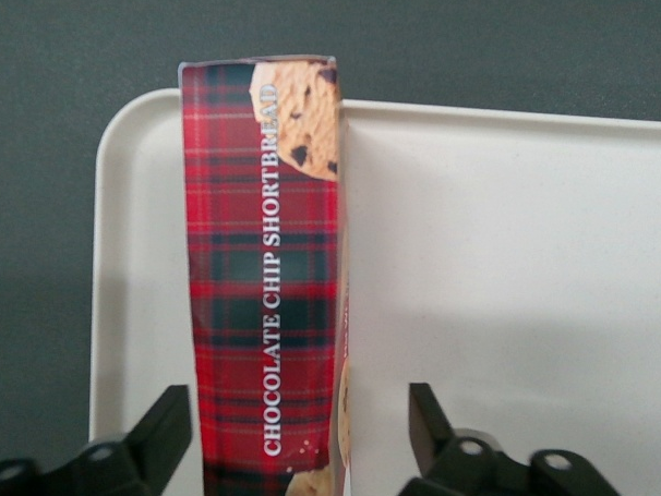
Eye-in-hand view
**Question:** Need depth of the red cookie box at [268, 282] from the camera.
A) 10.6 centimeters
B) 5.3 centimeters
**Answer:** A) 10.6 centimeters

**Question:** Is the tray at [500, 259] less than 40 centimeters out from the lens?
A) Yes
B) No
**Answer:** A) Yes

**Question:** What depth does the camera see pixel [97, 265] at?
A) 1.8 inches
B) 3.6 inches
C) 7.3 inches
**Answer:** C) 7.3 inches

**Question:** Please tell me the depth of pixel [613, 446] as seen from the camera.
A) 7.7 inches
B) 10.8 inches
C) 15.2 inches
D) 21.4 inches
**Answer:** A) 7.7 inches

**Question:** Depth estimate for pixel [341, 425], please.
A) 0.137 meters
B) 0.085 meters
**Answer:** A) 0.137 meters

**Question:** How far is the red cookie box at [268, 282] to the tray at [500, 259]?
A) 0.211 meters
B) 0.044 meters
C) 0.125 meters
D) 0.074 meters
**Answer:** C) 0.125 meters

